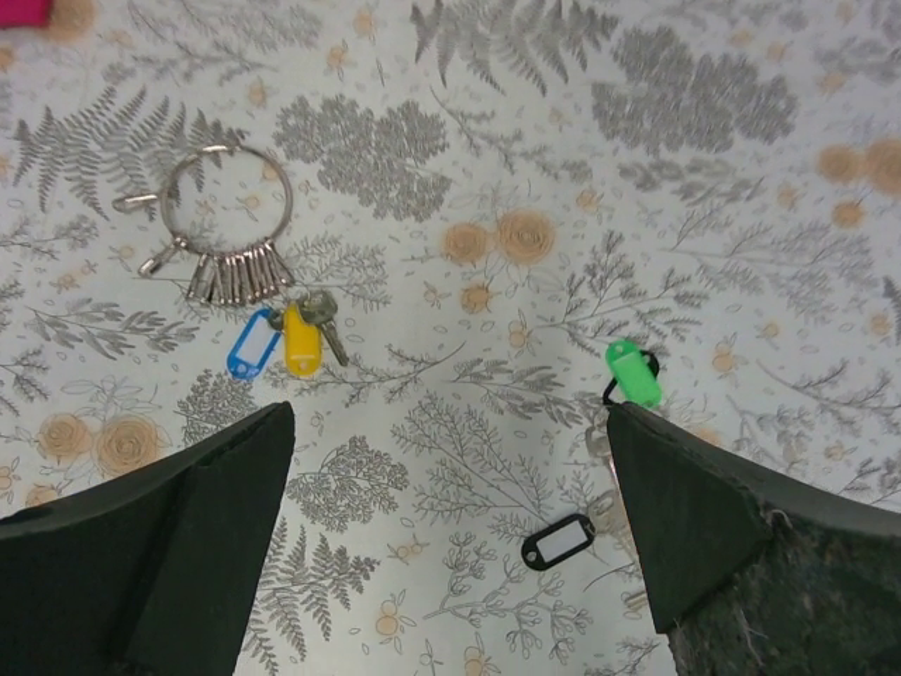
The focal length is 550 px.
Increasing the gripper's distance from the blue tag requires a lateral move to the right.
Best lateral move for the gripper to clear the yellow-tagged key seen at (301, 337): right.
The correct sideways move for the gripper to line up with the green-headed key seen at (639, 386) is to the right.
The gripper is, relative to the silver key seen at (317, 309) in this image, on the right.
